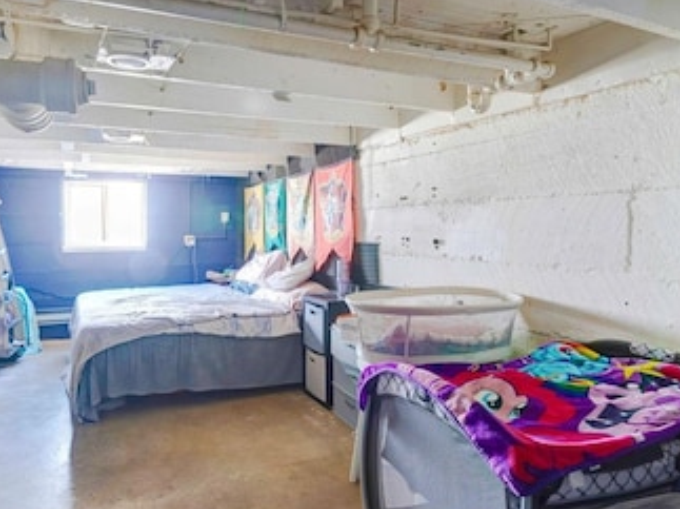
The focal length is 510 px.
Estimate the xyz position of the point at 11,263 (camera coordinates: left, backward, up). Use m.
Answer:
(4.13, -6.07, -0.10)

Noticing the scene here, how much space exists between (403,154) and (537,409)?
7.68 feet

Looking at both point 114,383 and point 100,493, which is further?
point 114,383

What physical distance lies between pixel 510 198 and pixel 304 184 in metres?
2.51

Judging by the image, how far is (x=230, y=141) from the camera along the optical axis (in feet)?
14.2

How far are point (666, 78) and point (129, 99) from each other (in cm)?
257

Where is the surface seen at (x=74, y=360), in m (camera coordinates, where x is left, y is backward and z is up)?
(1.85, -3.45, -0.72)

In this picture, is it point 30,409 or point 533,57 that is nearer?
point 533,57

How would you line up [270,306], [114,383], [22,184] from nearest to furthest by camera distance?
1. [114,383]
2. [270,306]
3. [22,184]

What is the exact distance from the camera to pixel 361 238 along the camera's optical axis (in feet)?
13.6

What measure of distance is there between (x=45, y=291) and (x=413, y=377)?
6.07 meters

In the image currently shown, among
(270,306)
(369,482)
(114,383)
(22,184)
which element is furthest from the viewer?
(22,184)

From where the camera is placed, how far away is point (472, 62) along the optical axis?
220 centimetres

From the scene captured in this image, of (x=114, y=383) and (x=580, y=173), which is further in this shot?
(x=114, y=383)

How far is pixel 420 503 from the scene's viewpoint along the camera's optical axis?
1.83 meters

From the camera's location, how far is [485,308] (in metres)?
2.13

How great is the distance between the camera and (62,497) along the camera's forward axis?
2.55 metres

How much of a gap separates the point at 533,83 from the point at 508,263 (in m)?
0.92

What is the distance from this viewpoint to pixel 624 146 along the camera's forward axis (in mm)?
2212

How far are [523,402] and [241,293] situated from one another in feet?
12.5

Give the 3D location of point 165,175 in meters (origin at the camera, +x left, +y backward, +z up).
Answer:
(2.42, -6.72, 1.11)

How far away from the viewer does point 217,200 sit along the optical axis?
704cm

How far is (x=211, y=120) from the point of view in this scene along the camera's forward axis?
12.2ft
